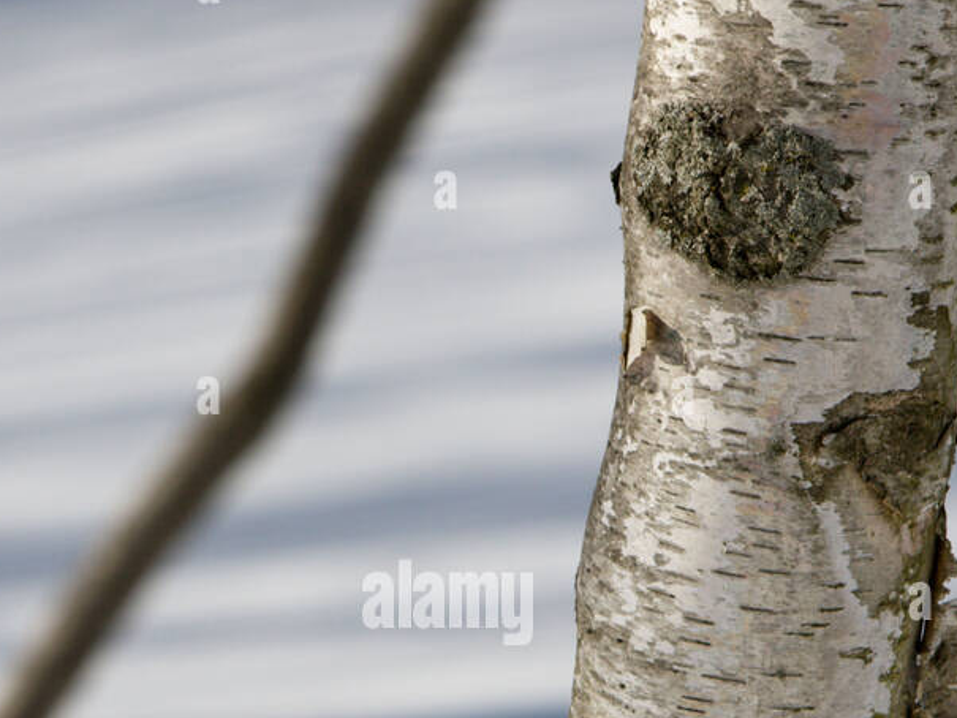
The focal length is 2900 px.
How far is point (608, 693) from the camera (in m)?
0.755
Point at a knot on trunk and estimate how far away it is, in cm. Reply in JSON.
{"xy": [737, 188], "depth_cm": 72.4}
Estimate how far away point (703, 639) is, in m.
0.740
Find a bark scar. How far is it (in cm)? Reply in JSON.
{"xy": [932, 699], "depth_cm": 76.9}
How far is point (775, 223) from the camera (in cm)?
72.4
